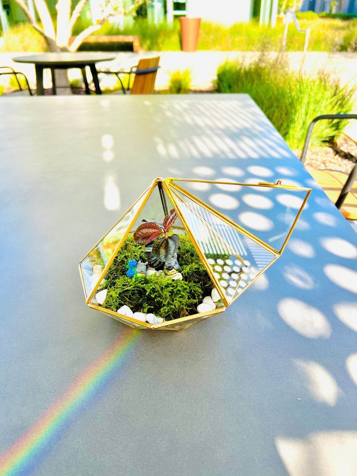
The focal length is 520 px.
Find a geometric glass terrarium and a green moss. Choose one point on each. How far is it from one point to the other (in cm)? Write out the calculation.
Geometric glass terrarium: pixel (188, 250), depth ≈ 57.9 cm
Green moss: pixel (157, 286), depth ≈ 54.0 cm
Difference in the image plane ≈ 4.9 cm
Depth difference = 57.9 - 54.0 = 3.9 cm
Distance = sqrt(difference in the image plane^2 + depth difference^2) = sqrt(4.9^2 + 3.9^2) = 6.3 cm
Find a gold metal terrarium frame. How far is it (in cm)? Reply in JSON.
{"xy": [203, 240], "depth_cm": 55.1}
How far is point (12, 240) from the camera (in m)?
0.737
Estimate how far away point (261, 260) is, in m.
0.595
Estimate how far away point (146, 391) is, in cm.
51.2
